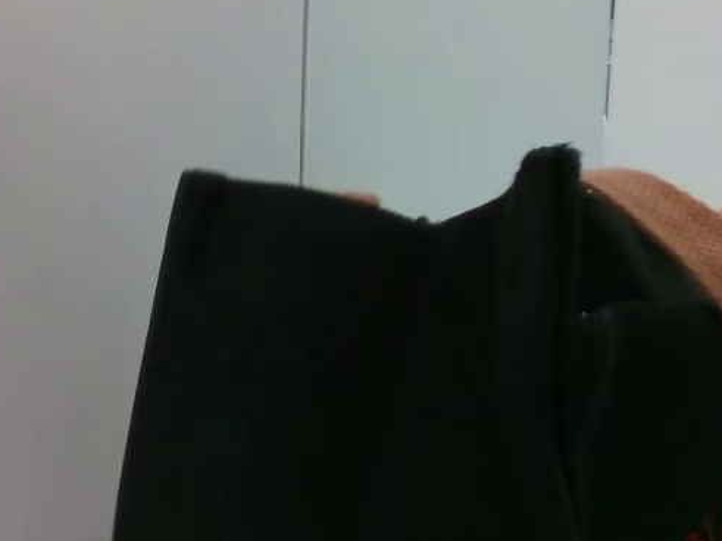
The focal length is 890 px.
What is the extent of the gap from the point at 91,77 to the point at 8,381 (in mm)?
157

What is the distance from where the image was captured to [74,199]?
17.73 inches

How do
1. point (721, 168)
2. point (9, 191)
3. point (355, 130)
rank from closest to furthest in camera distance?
1. point (9, 191)
2. point (355, 130)
3. point (721, 168)

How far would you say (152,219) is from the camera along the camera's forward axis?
48.7 cm

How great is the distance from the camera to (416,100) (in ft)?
2.186

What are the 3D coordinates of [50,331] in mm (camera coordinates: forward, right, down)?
(451, -157, 31)

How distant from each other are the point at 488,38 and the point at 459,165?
0.369 feet

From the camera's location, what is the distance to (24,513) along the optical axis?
17.83 inches

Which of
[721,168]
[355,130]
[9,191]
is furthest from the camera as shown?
[721,168]

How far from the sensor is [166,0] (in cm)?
47.5

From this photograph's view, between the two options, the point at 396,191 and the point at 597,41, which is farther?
the point at 597,41

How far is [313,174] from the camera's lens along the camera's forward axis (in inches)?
23.17

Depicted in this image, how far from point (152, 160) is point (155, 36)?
0.066 m

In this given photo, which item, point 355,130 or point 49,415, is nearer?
point 49,415

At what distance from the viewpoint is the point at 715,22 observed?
0.814m

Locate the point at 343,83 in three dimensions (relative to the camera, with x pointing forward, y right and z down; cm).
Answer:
(60.0, -1.2, -12.7)

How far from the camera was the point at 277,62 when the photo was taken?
54.2cm

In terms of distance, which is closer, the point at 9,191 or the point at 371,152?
the point at 9,191

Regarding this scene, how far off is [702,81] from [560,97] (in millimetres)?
125

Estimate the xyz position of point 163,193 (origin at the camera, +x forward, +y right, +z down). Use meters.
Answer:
(0.491, -0.109, -0.043)

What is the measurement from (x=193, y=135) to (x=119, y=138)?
0.160ft

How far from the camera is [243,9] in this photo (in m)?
0.516

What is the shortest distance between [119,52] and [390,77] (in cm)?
23.5
